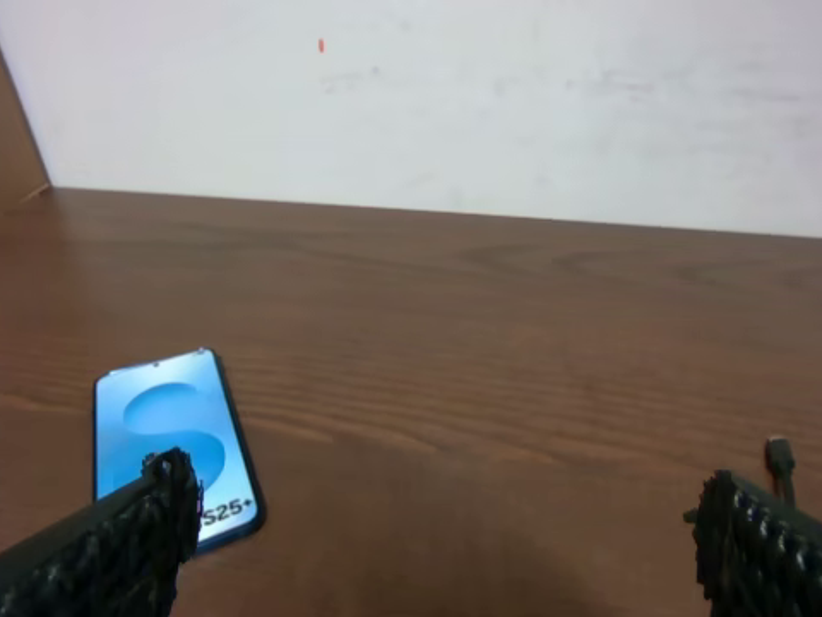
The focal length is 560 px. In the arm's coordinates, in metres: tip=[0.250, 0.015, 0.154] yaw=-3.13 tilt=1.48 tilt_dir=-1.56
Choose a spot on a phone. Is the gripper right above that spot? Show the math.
Phone: at (163, 405)
Where the gripper would land: below the image
Offset right in the image ≈ -0.172 m
Offset up in the image ≈ 0.193 m
Image right, in the arm's axes = (cos(yaw), sin(yaw)) = (cos(-3.13), sin(-3.13)) = (-1.000, -0.012)
Image up, in the arm's axes = (-sin(yaw), cos(yaw)) = (0.012, -1.000)
Move = offset right * image right + offset up * image up = -0.172 * (-1.000, -0.012) + 0.193 * (0.012, -1.000) = (0.174, -0.191) m
Goal = tip + move = (0.250, 0.015) + (0.174, -0.191) = (0.424, -0.176) m
Distance to move = sqrt(0.174^2 + (-0.191)^2) = 0.258 m
Lined up (within 0.02 m)? 0.258 >= 0.02, so no
